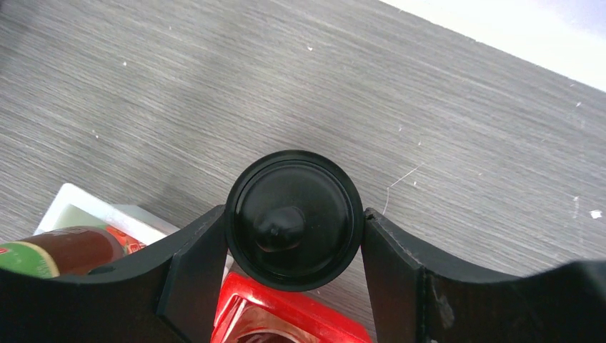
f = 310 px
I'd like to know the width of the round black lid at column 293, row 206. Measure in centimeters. 5.8
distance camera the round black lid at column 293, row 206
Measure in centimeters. 12.7
